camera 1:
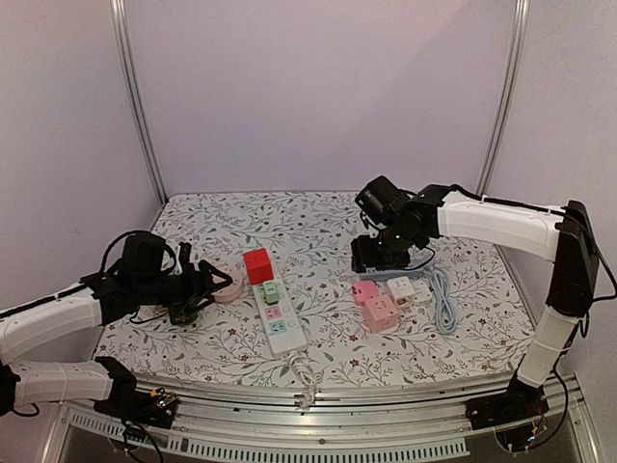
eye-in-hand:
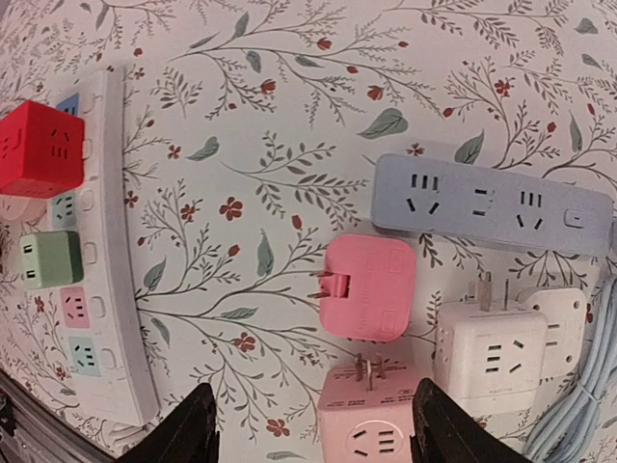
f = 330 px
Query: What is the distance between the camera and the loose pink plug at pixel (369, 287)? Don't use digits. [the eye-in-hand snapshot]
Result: eight inches
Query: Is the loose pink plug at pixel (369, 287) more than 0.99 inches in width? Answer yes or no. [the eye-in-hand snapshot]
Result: yes
